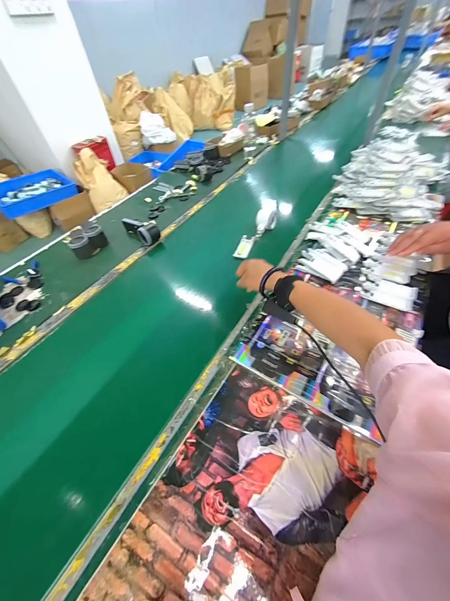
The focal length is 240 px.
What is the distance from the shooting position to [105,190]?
7.244ft

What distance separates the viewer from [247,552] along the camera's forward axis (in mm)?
327

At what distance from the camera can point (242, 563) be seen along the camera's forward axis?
1.054 ft

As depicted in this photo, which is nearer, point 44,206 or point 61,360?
point 61,360

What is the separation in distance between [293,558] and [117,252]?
84.8 centimetres

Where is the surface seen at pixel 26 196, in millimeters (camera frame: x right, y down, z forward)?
(-1666, -868, 2010)

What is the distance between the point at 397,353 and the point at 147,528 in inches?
16.61

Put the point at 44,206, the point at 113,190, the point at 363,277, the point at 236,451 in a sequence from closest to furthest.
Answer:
the point at 236,451 → the point at 363,277 → the point at 44,206 → the point at 113,190

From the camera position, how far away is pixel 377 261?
64.4cm

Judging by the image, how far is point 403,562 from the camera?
19.1cm

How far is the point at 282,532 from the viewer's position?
335mm

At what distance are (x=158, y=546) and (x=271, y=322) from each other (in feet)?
1.358

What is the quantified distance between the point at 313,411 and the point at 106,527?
37.0cm

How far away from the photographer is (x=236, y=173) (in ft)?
3.572

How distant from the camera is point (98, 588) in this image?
0.315 metres

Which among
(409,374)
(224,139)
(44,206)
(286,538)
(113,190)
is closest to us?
(409,374)

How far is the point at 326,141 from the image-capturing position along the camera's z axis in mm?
2238

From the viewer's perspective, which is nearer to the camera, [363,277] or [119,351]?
[363,277]

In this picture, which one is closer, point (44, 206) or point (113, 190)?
point (44, 206)

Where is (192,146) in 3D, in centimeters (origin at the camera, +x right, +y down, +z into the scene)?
(-27.7, -130.7, 204.4)

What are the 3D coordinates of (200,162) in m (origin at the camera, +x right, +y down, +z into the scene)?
(-0.106, -0.608, 1.058)

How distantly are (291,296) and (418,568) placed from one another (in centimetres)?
33.1

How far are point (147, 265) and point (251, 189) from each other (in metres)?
0.565
